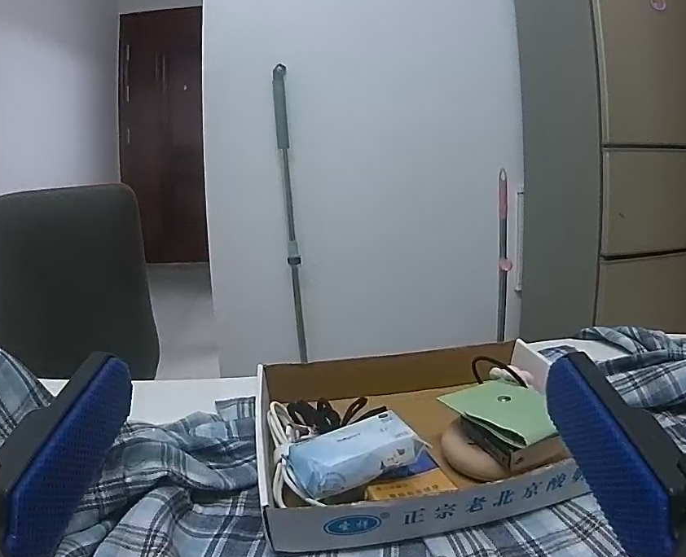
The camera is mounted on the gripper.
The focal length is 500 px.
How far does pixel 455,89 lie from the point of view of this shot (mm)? About 1375 mm.
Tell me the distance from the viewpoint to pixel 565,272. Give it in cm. Maybe 123.7 cm.
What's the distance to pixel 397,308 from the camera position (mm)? It's about 1525 mm away.
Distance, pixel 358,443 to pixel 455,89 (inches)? Somewhere around 51.2 in.
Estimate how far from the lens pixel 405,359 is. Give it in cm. It's about 44.0 cm away.
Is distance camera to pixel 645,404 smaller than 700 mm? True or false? True.
